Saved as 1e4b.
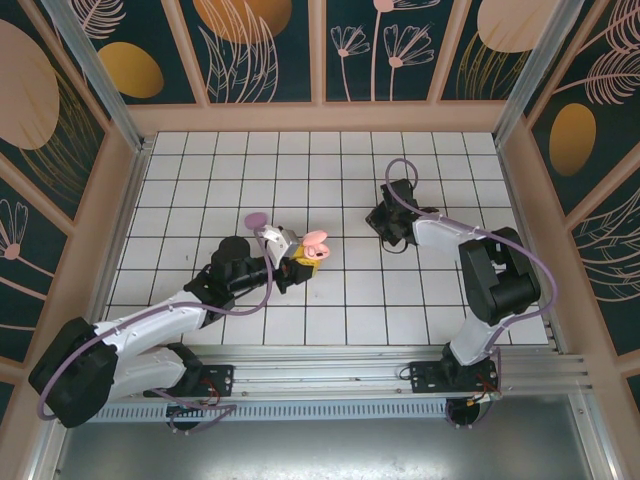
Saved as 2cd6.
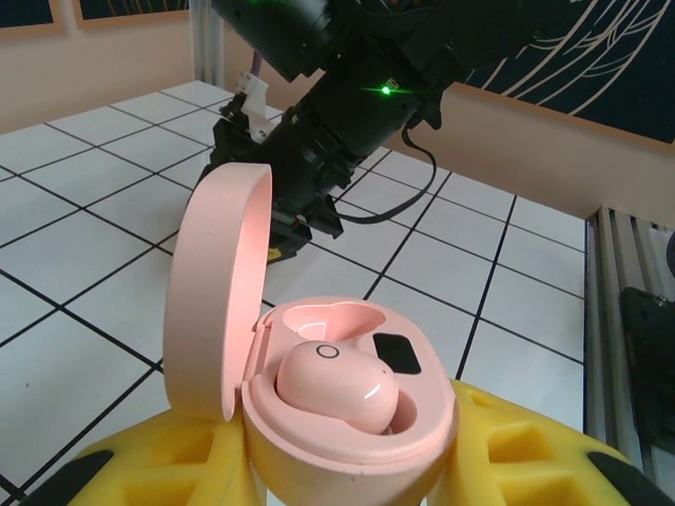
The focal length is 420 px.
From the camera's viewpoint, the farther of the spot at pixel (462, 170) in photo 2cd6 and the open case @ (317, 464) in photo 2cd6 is the spot at pixel (462, 170) in photo 2cd6.
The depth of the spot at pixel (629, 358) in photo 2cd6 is 0.383 m.
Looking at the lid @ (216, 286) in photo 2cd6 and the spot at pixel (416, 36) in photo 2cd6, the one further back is the spot at pixel (416, 36) in photo 2cd6.
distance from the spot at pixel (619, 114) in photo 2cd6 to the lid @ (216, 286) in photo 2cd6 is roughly 0.676 m
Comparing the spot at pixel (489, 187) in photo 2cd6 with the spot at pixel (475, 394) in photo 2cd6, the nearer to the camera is the spot at pixel (475, 394) in photo 2cd6.
